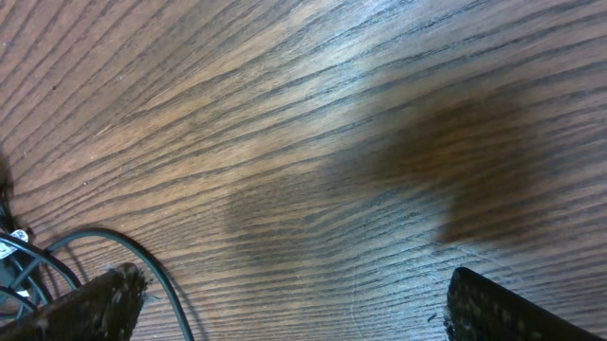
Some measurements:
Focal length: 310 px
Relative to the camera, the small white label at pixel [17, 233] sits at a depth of 8 inches.
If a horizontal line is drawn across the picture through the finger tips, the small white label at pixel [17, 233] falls above it.
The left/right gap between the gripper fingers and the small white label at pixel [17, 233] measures 7 inches left.
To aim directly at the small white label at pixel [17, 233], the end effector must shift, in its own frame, down.
